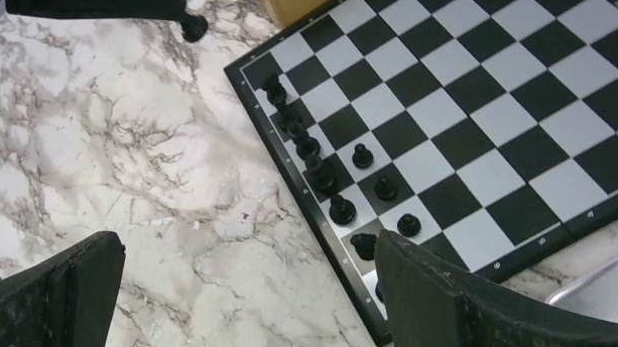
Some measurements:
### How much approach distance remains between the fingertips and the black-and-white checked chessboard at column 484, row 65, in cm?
20.0 cm

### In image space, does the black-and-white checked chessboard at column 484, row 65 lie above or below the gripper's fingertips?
above

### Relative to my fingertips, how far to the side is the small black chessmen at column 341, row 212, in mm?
right by 63 mm

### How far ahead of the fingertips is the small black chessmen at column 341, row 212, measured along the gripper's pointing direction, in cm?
10.7 cm

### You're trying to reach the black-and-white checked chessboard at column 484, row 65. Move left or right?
right

